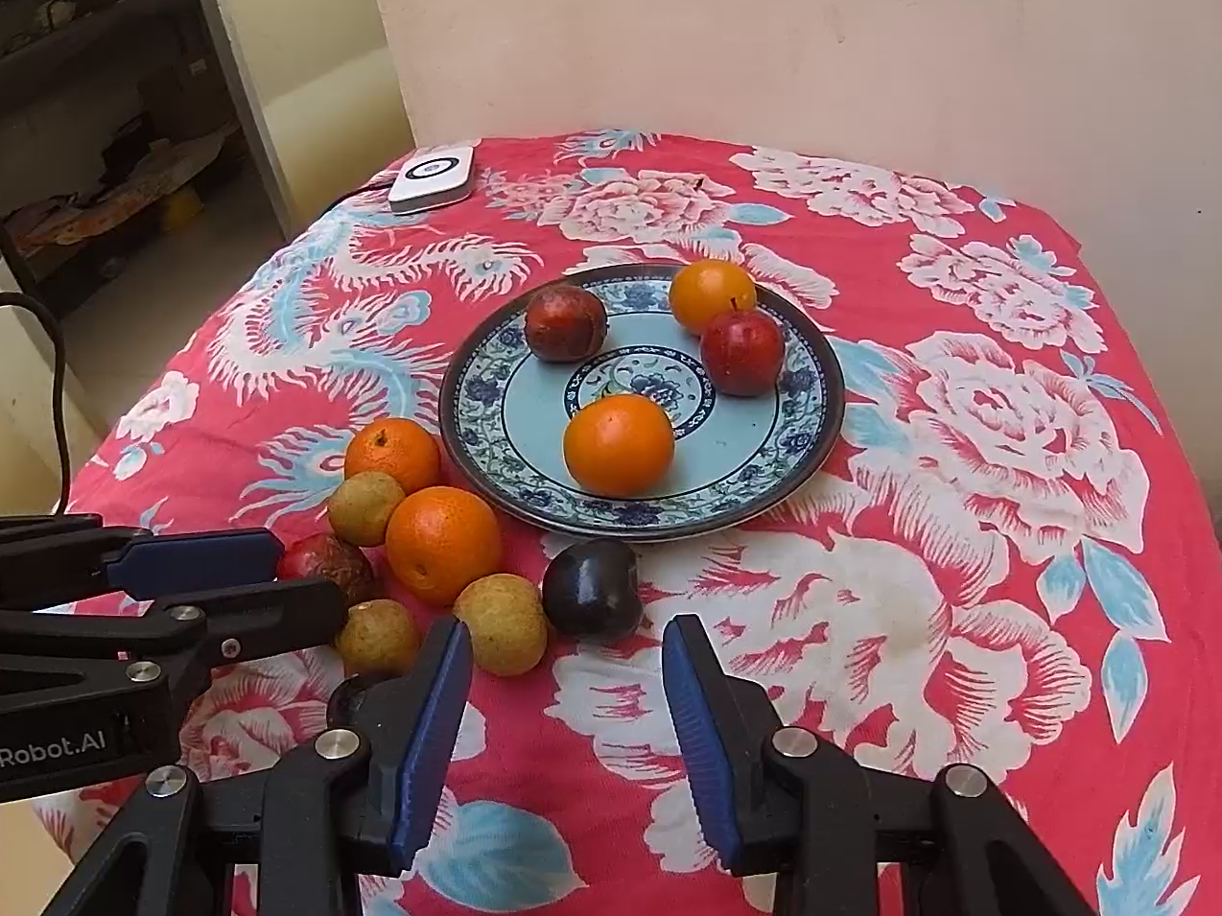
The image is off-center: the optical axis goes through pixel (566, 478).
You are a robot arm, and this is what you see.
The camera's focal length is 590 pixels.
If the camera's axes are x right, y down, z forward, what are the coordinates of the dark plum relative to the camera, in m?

(0.005, 0.028, 0.152)

